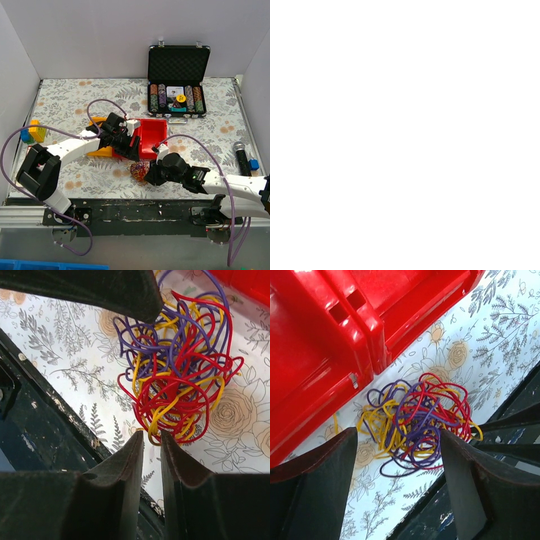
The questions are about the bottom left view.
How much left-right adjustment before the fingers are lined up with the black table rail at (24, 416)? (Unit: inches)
Something like 7.1 inches to the left.

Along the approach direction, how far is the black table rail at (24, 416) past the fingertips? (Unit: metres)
I'd say 0.107 metres.

